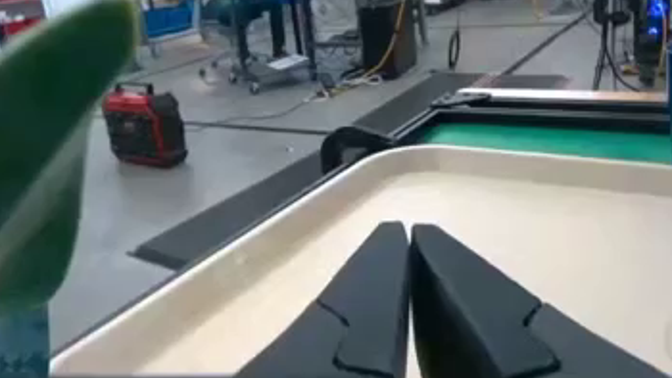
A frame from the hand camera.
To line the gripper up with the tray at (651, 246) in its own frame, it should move 201 mm to the right and 165 mm down.
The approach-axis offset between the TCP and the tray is 291 mm.
